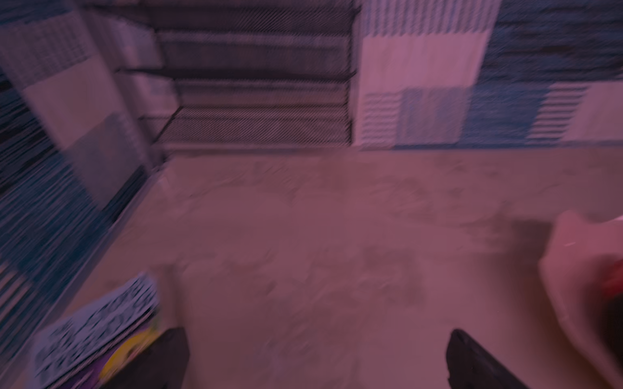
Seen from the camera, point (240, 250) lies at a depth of 37.4 centimeters.
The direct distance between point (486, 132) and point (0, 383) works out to 81.6 centimeters.
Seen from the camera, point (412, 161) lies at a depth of 49.8 centimeters.
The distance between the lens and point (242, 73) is 48.4 centimeters.
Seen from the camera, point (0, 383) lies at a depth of 31.3 centimeters.
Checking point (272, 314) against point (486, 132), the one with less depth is point (272, 314).
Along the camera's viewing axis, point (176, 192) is 46.8 centimeters out.
